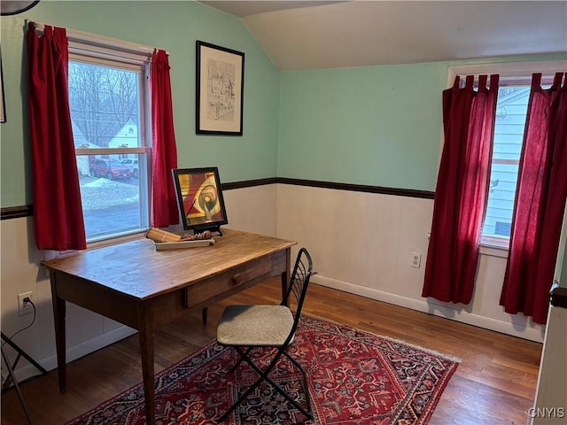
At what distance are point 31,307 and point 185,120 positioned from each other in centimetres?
153

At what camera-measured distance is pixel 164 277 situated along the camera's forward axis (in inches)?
74.6

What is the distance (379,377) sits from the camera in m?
2.40

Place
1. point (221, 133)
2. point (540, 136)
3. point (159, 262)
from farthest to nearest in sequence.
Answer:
point (221, 133) > point (540, 136) > point (159, 262)

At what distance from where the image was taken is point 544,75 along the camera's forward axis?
107 inches

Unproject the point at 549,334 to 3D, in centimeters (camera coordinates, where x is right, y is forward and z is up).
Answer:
(94, 149, -43)

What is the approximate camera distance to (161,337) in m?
2.78

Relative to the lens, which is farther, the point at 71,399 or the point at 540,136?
the point at 540,136

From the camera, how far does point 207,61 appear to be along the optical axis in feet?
10.1

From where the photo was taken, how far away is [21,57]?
6.79 ft

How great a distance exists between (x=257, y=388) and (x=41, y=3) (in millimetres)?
2263

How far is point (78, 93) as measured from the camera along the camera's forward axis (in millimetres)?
2402

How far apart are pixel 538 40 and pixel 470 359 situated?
2018 millimetres

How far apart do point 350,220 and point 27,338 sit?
2466 millimetres

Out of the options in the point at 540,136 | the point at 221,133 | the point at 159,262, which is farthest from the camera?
the point at 221,133

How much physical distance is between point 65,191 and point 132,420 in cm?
122

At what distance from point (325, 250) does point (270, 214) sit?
0.62 m

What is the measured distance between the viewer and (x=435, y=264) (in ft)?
10.3

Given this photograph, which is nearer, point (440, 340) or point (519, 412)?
point (519, 412)

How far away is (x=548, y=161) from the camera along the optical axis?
2.64 metres

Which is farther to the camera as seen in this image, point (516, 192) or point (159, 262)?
point (516, 192)

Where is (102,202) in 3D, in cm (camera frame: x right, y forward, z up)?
(-113, 261, 6)

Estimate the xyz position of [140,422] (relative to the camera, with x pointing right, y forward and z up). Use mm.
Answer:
(-674, 1980, -991)
